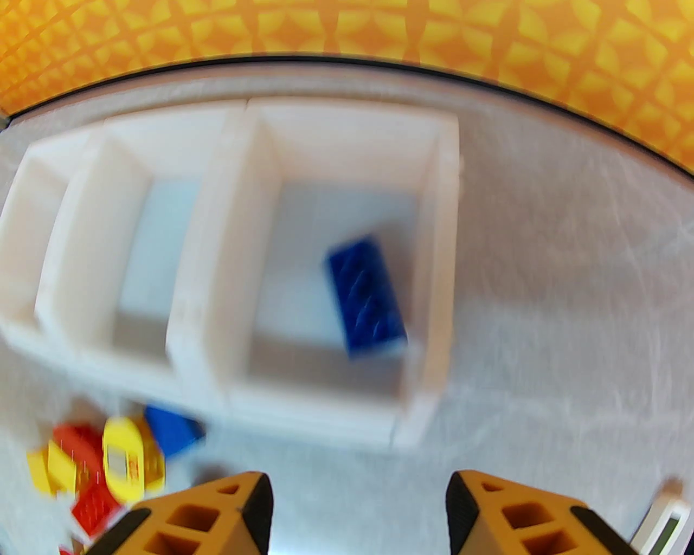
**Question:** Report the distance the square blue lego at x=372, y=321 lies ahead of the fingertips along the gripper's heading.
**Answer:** 12.1 cm

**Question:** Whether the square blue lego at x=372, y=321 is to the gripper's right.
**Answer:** yes

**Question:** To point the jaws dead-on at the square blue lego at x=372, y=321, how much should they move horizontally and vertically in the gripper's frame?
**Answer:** 1.0 cm right, 2.3 cm down

